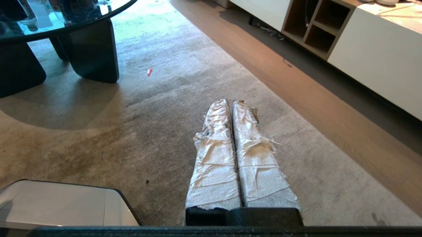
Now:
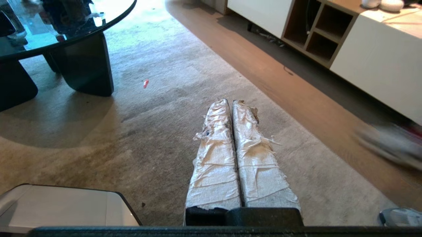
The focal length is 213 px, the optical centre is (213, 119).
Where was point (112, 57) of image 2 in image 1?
[117, 46]
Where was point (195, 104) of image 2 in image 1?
[197, 92]
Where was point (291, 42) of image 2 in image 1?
[291, 35]
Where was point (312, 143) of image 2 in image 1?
[308, 130]
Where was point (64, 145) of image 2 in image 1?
[72, 127]
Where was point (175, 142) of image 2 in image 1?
[177, 126]
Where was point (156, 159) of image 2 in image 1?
[159, 141]
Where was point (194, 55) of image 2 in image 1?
[196, 46]
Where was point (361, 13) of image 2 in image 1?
[358, 6]
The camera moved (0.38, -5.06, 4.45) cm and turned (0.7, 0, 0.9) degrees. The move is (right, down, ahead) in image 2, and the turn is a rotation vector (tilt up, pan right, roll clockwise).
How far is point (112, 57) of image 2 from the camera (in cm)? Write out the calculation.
Match in image 1: (117, 46)
Lens distortion: small
Corrected for the turn = (117, 46) rotated by (-0.7, 0, -0.9) degrees = (116, 50)
Disparity in y = 50 − 57 = -7 px, too small to triangulate
Depth by eye ≈ 127.0 cm
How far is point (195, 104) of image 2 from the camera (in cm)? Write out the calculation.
Match in image 1: (197, 92)
Lens distortion: small
Corrected for the turn = (197, 92) rotated by (-0.7, 0, -0.9) degrees = (197, 95)
Disparity in y = 95 − 104 = -9 px, too small to triangulate
Depth by eye ≈ 105.1 cm
